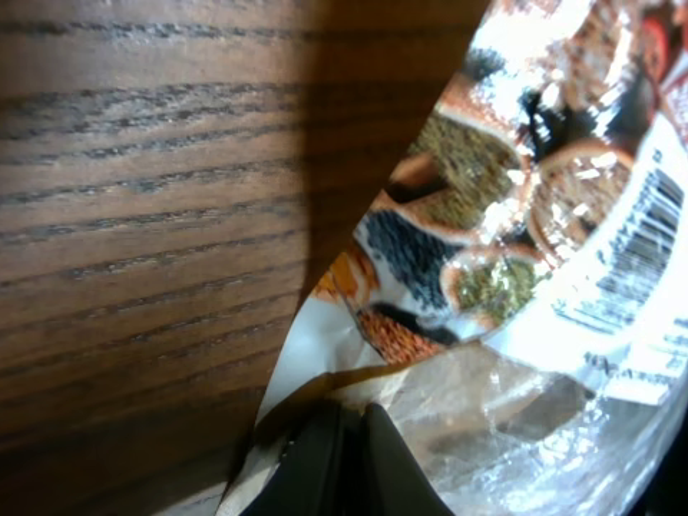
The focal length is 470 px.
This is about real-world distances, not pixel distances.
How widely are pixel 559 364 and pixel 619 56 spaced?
0.070 metres

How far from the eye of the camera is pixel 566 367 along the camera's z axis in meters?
0.106

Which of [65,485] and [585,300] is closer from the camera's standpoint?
[65,485]

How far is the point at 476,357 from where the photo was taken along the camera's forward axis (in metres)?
0.098

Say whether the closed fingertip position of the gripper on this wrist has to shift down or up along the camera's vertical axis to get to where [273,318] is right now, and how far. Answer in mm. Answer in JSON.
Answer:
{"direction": "up", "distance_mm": 24}

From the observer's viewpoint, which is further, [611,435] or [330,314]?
[611,435]

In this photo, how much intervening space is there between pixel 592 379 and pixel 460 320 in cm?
4.2

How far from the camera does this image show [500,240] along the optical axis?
0.301ft

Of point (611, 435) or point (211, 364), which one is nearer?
point (211, 364)

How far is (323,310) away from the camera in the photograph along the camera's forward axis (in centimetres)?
8.0

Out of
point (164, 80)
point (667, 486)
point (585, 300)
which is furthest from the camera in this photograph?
point (667, 486)

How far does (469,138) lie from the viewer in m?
0.084

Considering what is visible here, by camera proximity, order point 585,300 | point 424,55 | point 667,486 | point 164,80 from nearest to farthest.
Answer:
point 164,80
point 424,55
point 585,300
point 667,486

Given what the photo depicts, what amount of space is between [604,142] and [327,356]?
0.076 metres

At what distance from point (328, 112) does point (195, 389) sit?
0.152 feet

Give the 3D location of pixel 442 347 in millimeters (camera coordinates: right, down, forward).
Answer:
(20, 18, 93)

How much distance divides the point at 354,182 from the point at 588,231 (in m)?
0.059

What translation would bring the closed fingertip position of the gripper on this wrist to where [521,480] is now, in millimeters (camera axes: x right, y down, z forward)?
(43, 20, 16)

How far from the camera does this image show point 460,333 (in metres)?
0.094

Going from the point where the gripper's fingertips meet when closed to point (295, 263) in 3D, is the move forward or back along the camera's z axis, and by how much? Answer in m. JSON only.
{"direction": "back", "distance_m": 0.022}

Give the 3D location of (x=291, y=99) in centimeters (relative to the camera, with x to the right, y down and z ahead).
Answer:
(-0.7, -2.1, 6.3)

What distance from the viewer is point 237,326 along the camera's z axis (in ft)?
0.234

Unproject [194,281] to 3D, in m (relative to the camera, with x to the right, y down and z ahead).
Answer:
(-0.021, 0.003, 0.064)

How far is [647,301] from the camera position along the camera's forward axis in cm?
11.1

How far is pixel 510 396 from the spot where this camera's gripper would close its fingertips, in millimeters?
38

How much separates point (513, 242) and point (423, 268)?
0.022m

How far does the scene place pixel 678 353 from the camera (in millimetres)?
119
